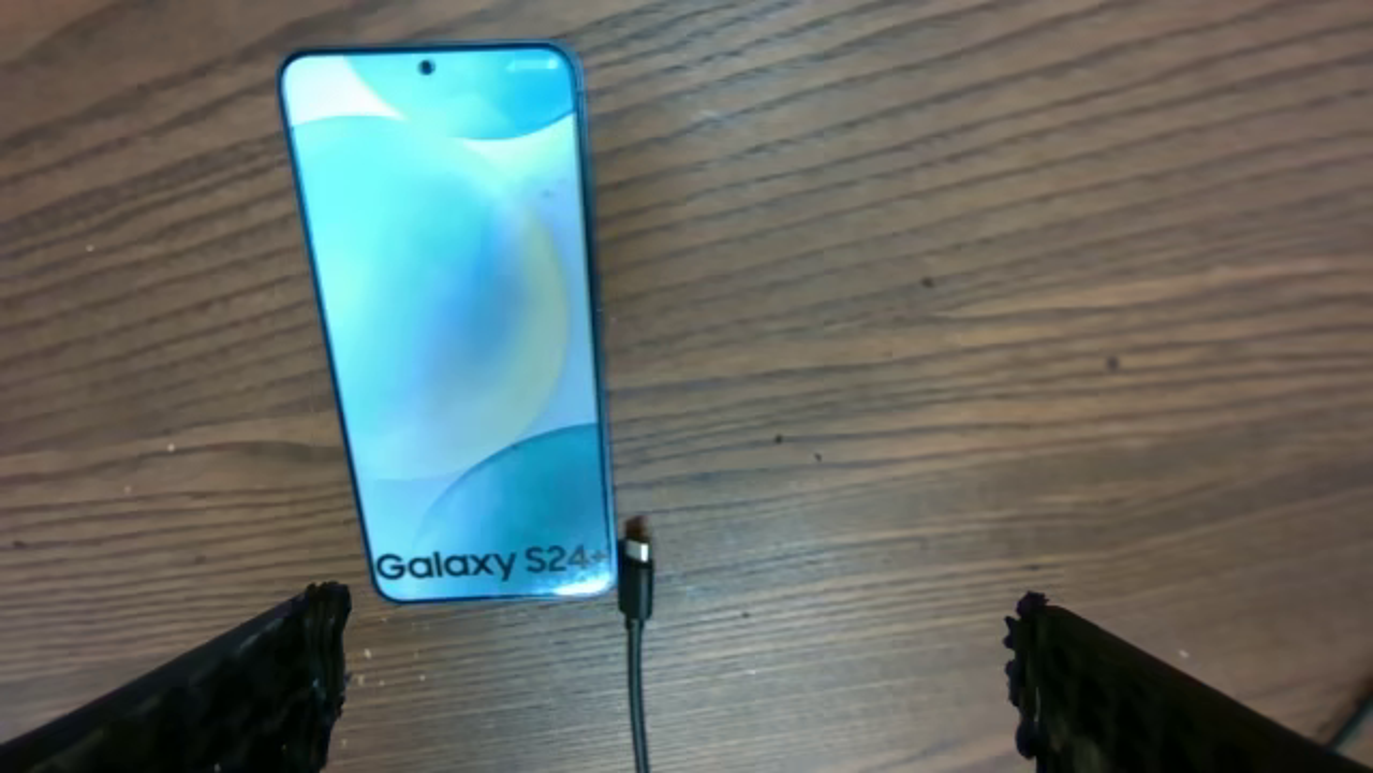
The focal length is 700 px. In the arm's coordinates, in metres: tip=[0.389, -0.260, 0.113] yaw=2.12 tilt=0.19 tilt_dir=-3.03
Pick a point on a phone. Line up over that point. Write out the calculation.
Phone: pixel (436, 129)
Spot straight below the gripper: (653, 391)
Offset right in the image ≈ -0.054 m
Offset up in the image ≈ 0.072 m
Image right, in the arm's axes = (cos(yaw), sin(yaw)) = (cos(2.12), sin(2.12)) = (-0.522, 0.853)
Image up, in the arm's axes = (-sin(yaw), cos(yaw)) = (-0.853, -0.522)
Move = offset right · image right + offset up · image up = -0.054 · (-0.522, 0.853) + 0.072 · (-0.853, -0.522) = (-0.033, -0.084) m
New position = tip + move = (0.389, -0.260) + (-0.033, -0.084) = (0.356, -0.344) m
Length of the move = √((-0.033)² + (-0.084)²) = 0.090 m
Lined up already (within 0.02 m)? 0.090 ≥ 0.02, so no
